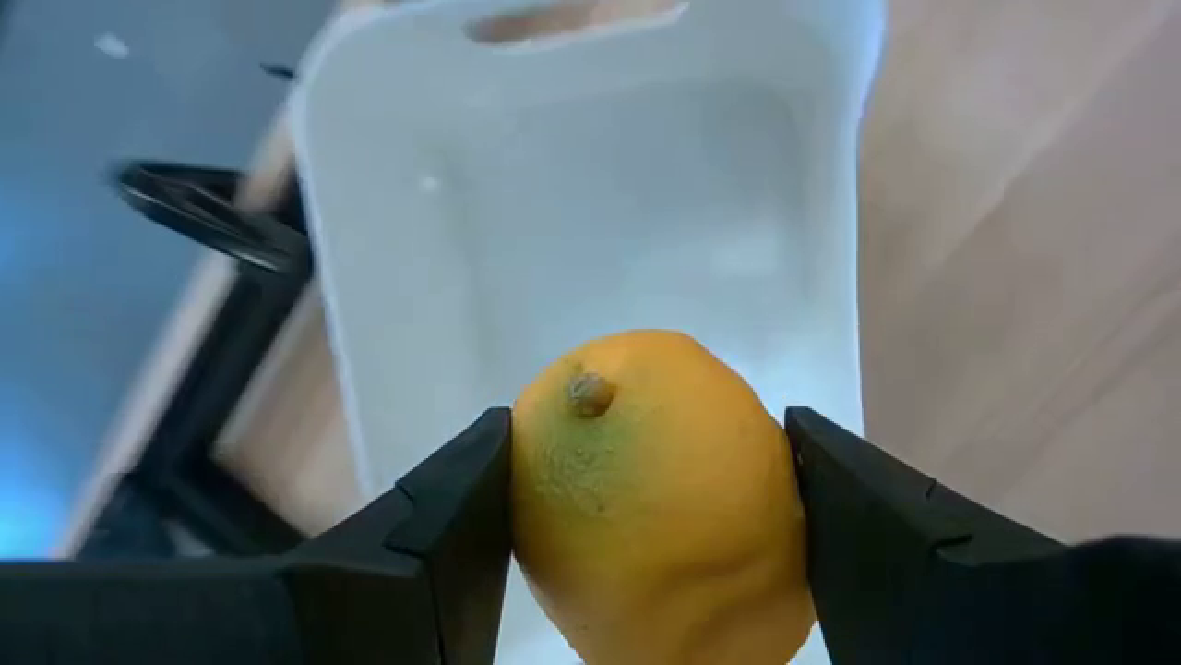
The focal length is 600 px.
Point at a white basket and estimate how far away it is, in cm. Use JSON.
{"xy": [584, 185], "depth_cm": 21.3}
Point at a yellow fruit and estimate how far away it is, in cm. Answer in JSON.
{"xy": [657, 510], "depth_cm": 8.1}
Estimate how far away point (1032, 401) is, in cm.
20.1
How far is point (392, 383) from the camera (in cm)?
17.1
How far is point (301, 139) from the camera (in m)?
0.145
